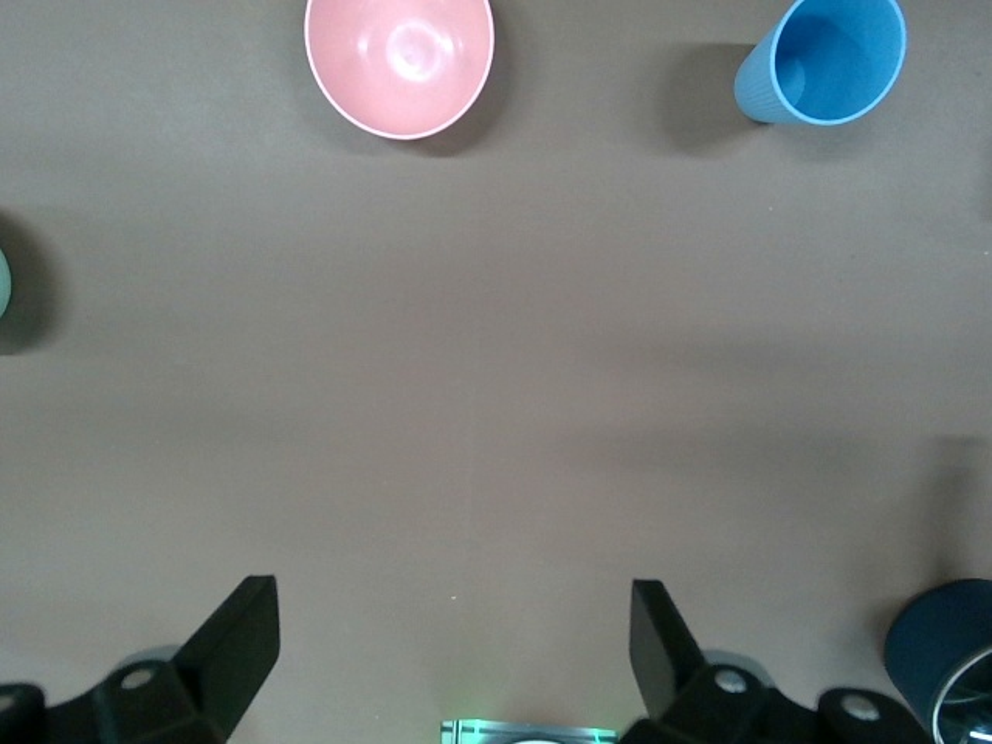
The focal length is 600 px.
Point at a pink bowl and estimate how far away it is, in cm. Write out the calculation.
Position in the image: (400, 65)
Edges: (312, 69), (489, 69)
Size in pixels = 489 - 312 = 177 px
Actual size ≈ 12.9 cm
Depth = focal length × actual size / size in pixels = 600 × 12.9 / 177 = 43.7 cm
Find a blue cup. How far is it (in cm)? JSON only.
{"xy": [828, 61], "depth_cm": 43.4}
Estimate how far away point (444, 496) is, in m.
0.584
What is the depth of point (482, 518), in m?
0.589
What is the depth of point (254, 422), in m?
0.568
